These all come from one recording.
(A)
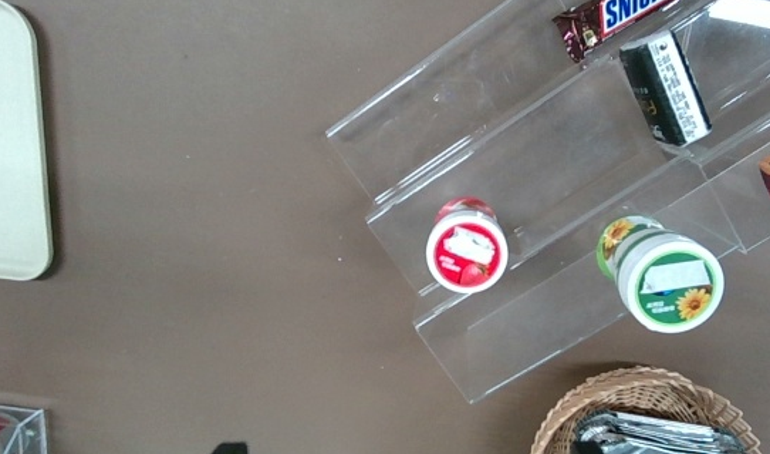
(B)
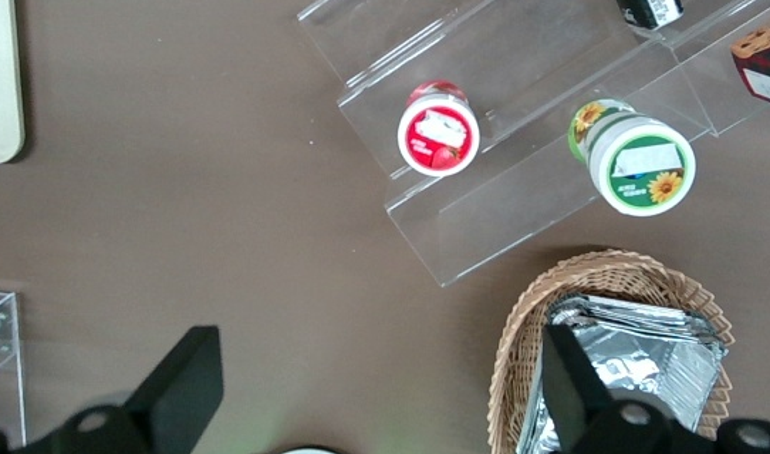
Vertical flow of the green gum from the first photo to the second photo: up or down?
up
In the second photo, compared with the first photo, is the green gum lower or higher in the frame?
higher
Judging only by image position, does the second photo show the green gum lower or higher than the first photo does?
higher
